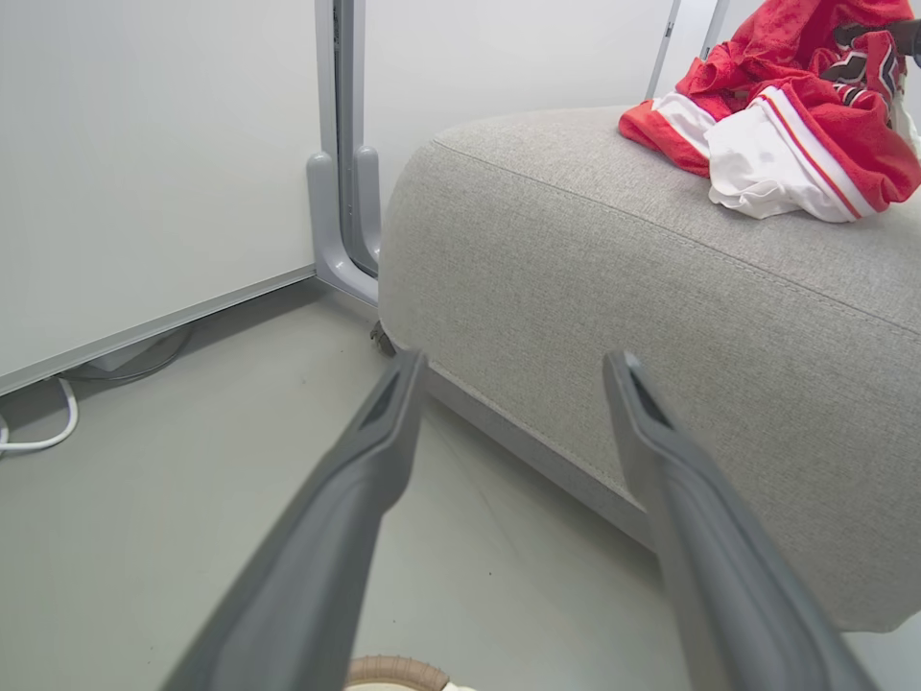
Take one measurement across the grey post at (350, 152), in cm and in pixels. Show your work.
Real size ≈ 8.7 cm
Endpoints: (317, 155), (375, 151)
Size in the image = √((375 - 317)² + (155 - 151)²) = 58 px
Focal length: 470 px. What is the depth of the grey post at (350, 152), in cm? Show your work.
Distance from the camera = focal length × real size / size in the image = 470 × 8.7 / 58 = 70.5 cm
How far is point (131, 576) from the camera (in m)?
0.386
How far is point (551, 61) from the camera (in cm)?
96.3
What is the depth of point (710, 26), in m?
1.325
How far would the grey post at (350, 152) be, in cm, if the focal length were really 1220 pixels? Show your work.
Distance from the camera = focal length × real size / size in the image = 1220 × 8.7 / 58 = 183.0 cm
